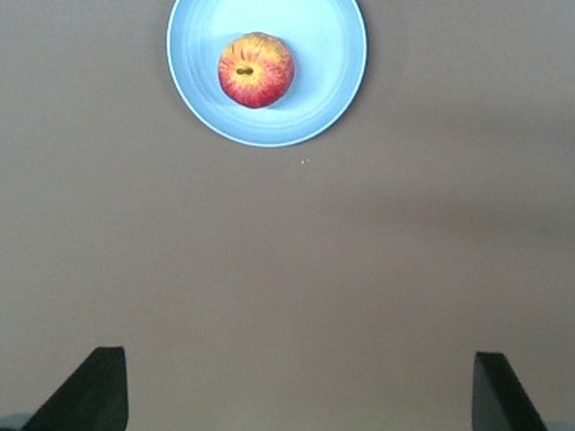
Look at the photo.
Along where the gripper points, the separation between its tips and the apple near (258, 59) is 39.8cm.
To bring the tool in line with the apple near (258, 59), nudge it left.
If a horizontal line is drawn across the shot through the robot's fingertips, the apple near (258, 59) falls above it.
